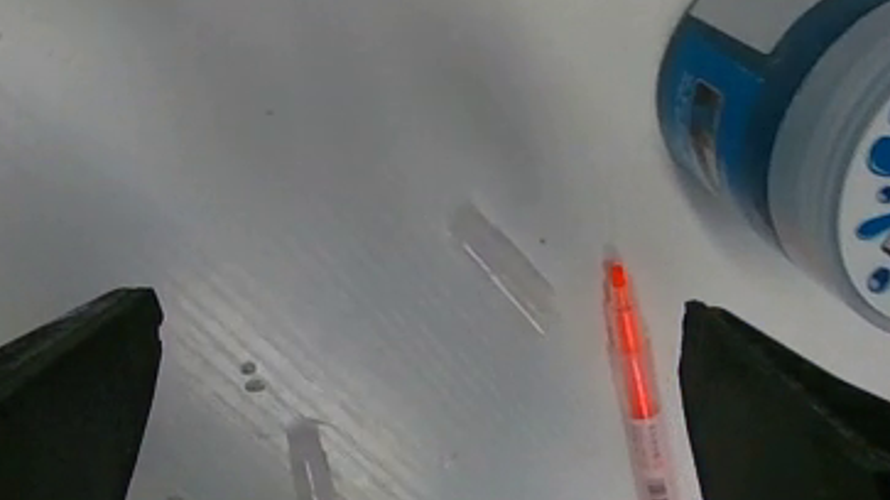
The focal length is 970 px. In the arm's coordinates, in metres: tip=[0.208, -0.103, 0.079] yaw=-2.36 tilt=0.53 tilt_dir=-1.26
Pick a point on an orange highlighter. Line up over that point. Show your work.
Orange highlighter: pixel (628, 337)
Going straight down, the gripper lands at: (341, 159)
Error right in the image ≈ 0.070 m
Error up in the image ≈ -0.053 m
Image right, in the arm's axes = (cos(yaw), sin(yaw)) = (cos(-2.36), sin(-2.36)) = (-0.710, -0.704)
Image up, in the arm's axes = (-sin(yaw), cos(yaw)) = (0.704, -0.710)
Move = error right * image right + error up * image up = 0.070 * (-0.710, -0.704) + (-0.053) * (0.704, -0.710) = (-0.087, -0.012) m
New position = tip + move = (0.208, -0.103) + (-0.087, -0.012) = (0.121, -0.115) m
Length of the move = sqrt((-0.087)^2 + (-0.012)^2) = 0.088 m
Lined up before moving (within 0.02 m)? 0.088 >= 0.02, so no
